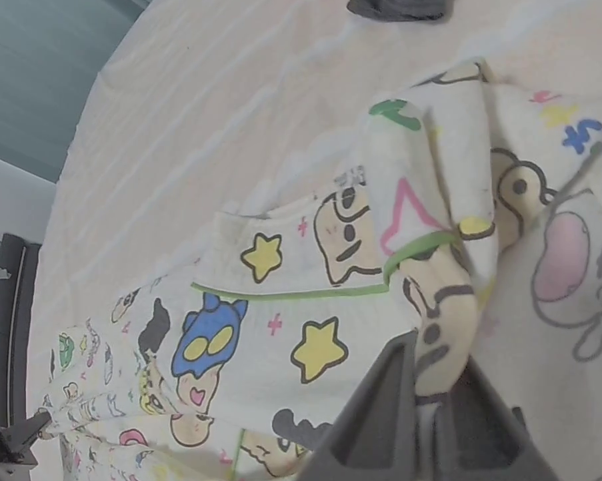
Camera-to-spot at pixel (251, 170) range? Measure in millimeters. No need to be exact.
roughly 216 mm

Please determine how far apart the spot at pixel (217, 2) and the spot at pixel (573, 447) are. Measure in millimeters. No need to be exact.
roughly 538 mm

Report the depth value at the spot at pixel (445, 205). Measure in millimeters. No need to be exact.
roughly 84 mm

Would you say the spot at pixel (595, 287) lies more than 30 mm from where the camera is? (Y/N)
Y

The spot at pixel (322, 75) — depth? Measure in millimeters. No need to be exact.
roughly 192 mm

How far off is the spot at pixel (505, 362) from whoever took this picture? Measure in millimeters. No need to be exact.
roughly 91 mm

Tell me if the spot at pixel (217, 2) is nearer to the camera than 950 mm. (Y/N)
Y

What distance is the spot at pixel (573, 447) from the camera at? Measure in millimeters. No need to be exact.
roughly 71 mm

